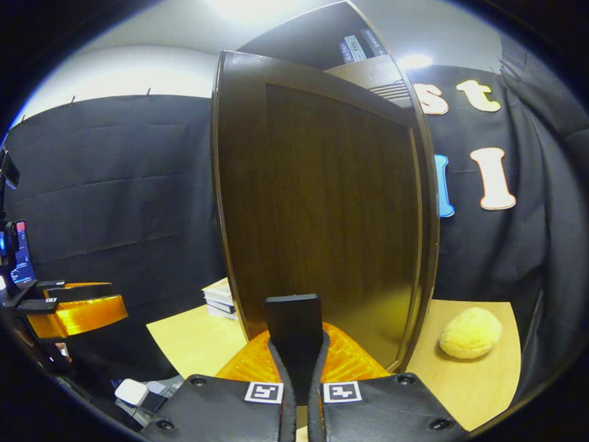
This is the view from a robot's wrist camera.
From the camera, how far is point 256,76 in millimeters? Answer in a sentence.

I'd say 134mm.

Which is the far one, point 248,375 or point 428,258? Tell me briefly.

Point 428,258.

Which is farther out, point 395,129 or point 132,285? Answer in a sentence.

Point 132,285 is deeper.

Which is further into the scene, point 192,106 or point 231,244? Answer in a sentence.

The farther one is point 192,106.

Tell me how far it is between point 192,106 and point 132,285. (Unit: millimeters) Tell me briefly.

1479mm or so.

